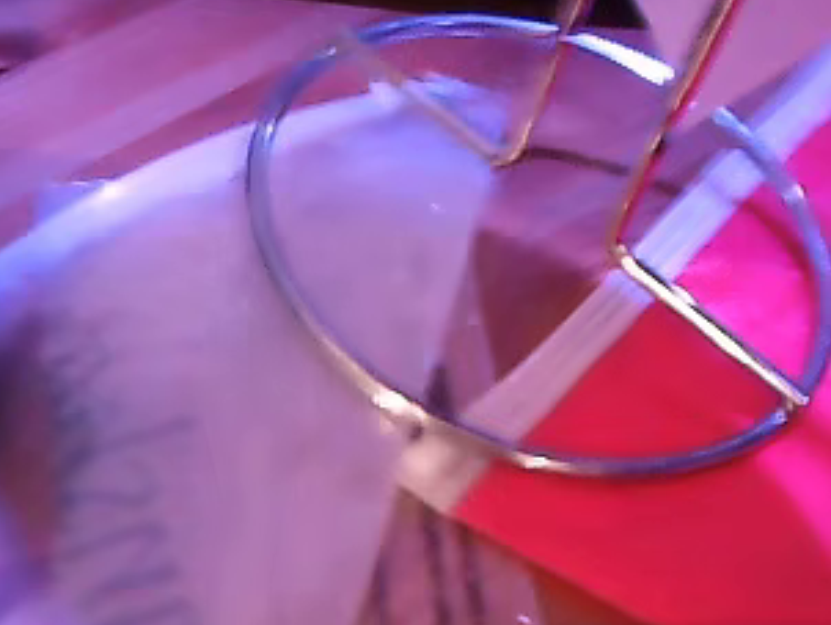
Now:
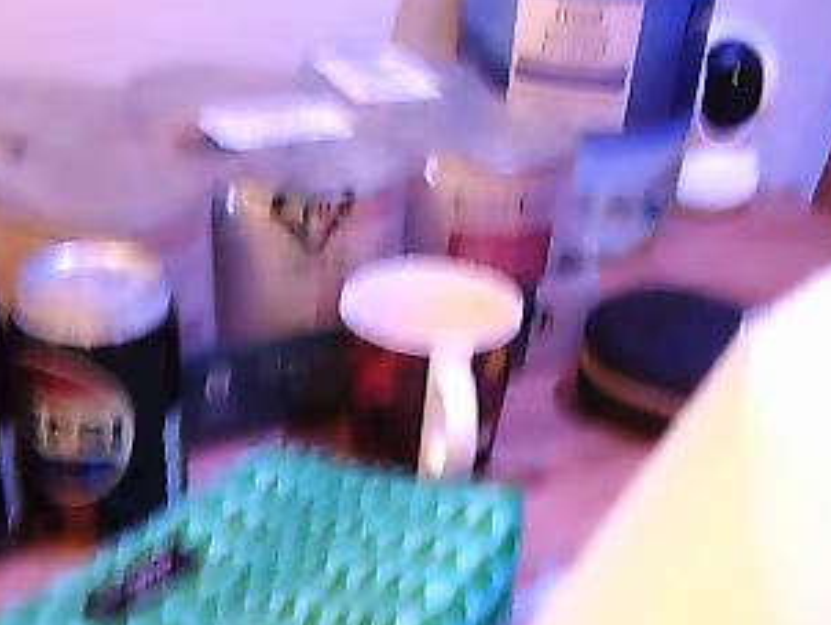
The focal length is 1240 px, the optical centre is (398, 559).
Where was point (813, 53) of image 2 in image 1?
out of view
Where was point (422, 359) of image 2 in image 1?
out of view
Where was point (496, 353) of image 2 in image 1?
out of view
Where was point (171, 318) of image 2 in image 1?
out of view
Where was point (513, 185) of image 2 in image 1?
out of view
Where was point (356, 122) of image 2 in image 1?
out of view
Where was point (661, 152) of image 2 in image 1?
out of view
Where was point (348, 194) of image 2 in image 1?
out of view
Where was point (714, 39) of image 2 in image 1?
out of view
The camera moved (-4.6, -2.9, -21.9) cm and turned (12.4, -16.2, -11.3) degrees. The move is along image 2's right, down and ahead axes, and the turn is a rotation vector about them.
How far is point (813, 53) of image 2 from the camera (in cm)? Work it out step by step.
Match in image 1: out of view, so can't triangulate
Depth ~ 92.5 cm
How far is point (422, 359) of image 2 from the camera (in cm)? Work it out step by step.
Match in image 1: out of view, so can't triangulate
Depth ~ 52.7 cm
